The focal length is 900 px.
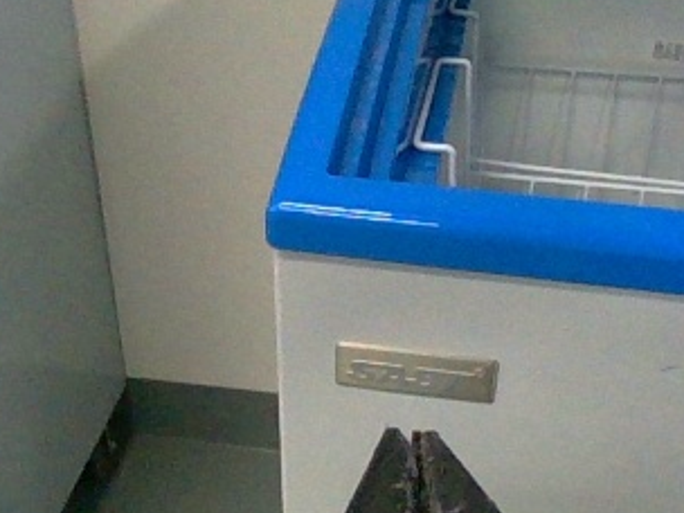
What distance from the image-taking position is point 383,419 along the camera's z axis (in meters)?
0.414

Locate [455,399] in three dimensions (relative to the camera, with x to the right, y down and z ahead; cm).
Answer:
(5.1, 6.4, 40.1)

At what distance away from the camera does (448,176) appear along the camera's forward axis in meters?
0.468

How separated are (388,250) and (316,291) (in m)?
0.039

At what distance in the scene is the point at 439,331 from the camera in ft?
1.253

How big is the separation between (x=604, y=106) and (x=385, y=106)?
0.491 meters

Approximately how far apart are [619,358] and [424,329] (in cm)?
8.2

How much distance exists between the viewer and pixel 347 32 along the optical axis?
465 mm

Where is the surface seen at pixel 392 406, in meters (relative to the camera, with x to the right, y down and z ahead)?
(0.023, 0.068, 0.409)

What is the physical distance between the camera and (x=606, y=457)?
403 millimetres

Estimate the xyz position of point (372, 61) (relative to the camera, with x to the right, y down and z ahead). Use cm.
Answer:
(1.5, -9.9, 46.0)

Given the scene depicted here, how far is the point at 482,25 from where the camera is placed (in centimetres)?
84.5

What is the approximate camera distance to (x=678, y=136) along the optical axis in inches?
34.86

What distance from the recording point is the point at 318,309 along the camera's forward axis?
385 mm

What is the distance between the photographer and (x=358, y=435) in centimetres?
42.2
